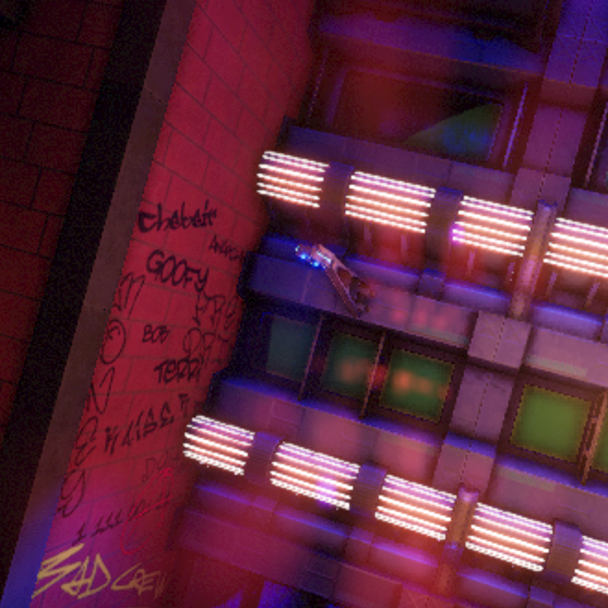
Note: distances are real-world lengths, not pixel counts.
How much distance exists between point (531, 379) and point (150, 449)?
6.25 metres

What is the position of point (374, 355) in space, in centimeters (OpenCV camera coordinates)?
(134, 97, 1069)

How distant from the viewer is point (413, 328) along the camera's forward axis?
32.2 feet

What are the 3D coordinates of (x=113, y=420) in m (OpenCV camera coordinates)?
(-2.46, 1.59, 8.36)

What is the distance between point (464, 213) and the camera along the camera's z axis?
362 inches

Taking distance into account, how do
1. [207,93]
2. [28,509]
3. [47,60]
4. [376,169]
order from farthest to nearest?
[376,169]
[207,93]
[47,60]
[28,509]

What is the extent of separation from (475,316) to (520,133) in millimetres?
3393

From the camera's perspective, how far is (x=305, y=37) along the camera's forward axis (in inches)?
427

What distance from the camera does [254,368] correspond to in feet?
37.4

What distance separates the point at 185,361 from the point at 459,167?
5.50m

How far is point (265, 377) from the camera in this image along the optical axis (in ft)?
36.5

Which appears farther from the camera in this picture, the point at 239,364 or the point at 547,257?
the point at 239,364

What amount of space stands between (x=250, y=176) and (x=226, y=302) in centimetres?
214

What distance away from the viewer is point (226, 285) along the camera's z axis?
10374mm

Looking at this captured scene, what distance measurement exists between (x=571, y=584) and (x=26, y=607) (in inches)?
310

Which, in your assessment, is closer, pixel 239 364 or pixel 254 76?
pixel 254 76

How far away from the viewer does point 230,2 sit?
8.51 meters

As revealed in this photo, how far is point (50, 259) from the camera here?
24.4 feet

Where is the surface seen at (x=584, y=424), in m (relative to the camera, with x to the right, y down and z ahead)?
(4.83, 2.07, 9.39)

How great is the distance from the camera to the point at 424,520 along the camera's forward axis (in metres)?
8.89

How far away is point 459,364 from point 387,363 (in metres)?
1.30

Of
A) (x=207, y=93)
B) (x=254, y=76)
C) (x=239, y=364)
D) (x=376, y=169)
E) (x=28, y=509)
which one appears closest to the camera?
(x=28, y=509)
